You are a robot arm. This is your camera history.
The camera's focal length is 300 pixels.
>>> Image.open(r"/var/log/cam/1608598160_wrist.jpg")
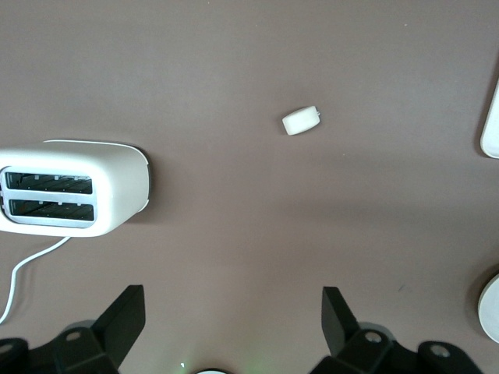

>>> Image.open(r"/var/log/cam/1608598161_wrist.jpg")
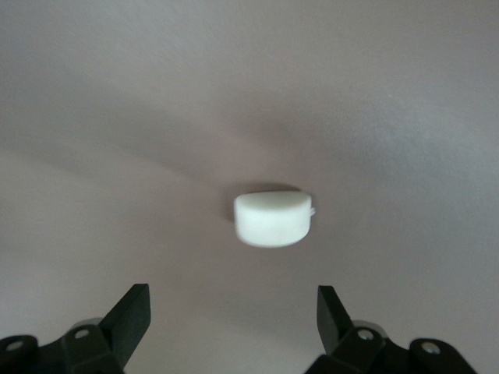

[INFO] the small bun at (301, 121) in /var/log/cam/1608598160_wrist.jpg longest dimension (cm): 6.7
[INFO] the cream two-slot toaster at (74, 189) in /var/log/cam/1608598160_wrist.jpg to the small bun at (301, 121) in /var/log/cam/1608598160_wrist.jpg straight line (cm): 38.9
